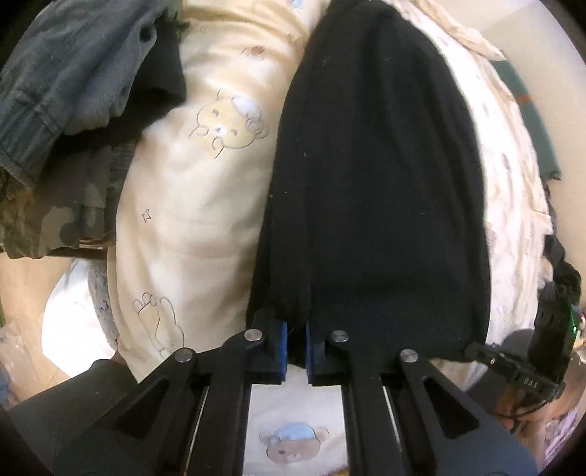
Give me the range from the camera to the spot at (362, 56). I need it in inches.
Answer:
6.7 inches
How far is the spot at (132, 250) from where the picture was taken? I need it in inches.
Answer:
5.2 inches
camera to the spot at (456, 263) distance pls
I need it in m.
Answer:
0.174 meters
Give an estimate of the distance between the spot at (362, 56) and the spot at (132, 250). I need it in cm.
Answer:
27.4 centimeters
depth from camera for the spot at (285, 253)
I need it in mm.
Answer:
123 millimeters
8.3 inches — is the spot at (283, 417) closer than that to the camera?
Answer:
yep
